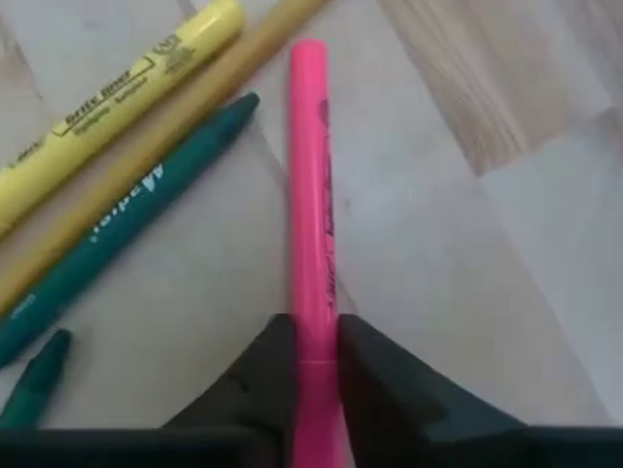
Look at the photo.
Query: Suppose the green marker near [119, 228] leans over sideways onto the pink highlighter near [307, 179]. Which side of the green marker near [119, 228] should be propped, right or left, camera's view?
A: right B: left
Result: A
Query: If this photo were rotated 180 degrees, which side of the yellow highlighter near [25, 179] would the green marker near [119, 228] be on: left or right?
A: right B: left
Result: B
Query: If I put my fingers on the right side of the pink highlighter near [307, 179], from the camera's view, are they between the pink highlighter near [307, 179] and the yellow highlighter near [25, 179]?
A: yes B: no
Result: B
